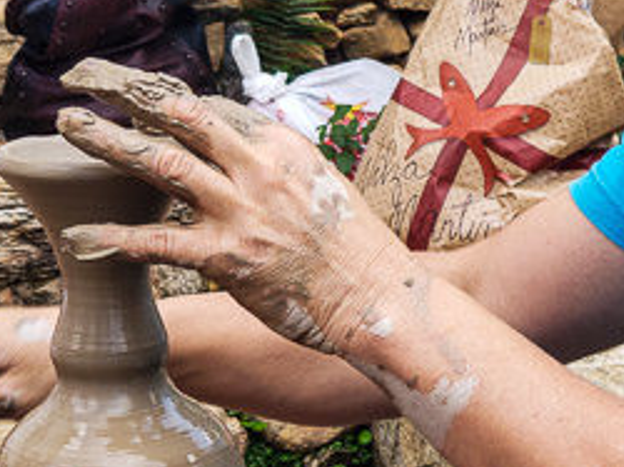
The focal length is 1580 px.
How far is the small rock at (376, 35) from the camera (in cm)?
468.8
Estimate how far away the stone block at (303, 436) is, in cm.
361.5
